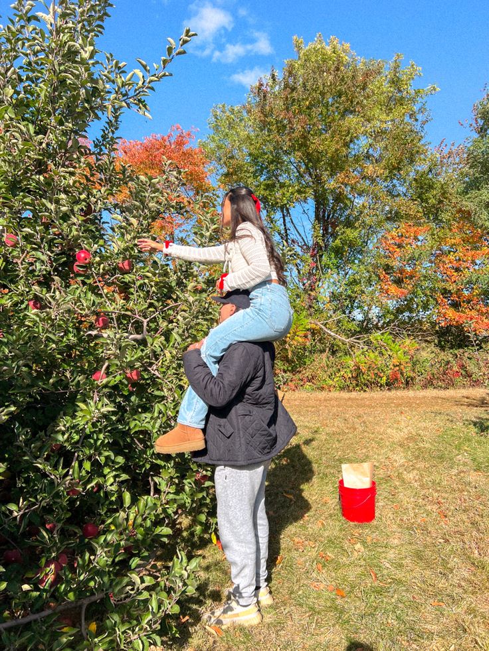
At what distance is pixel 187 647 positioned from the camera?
2676mm

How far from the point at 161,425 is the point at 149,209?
1.43 meters

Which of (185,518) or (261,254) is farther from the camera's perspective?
(185,518)

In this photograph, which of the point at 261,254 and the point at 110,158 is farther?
the point at 110,158

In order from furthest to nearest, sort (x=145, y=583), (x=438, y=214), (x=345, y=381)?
(x=438, y=214) > (x=345, y=381) > (x=145, y=583)

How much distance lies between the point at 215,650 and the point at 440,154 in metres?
18.6

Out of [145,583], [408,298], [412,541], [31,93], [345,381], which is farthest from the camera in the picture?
[408,298]

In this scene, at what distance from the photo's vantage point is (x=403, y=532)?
3.92 metres

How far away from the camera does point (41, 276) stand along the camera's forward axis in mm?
2928

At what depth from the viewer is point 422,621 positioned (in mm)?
2875

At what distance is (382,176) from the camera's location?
1516cm

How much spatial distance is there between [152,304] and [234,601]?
1.98m

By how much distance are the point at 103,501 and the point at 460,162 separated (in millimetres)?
18740

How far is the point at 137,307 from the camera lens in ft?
9.61

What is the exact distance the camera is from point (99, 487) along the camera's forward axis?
3.01 m

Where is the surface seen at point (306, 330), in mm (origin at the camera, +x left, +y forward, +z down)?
(-1619, 12141, 121)

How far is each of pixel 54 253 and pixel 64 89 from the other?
0.98m

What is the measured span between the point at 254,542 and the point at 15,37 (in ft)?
10.7

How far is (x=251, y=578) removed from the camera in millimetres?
2727

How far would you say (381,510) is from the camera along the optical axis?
4.30 meters

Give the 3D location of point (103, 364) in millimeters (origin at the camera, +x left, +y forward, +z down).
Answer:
(835, 2754, 232)

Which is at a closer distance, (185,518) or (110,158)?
(110,158)

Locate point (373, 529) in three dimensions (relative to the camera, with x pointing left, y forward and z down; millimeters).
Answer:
(-1111, 4004, 1753)
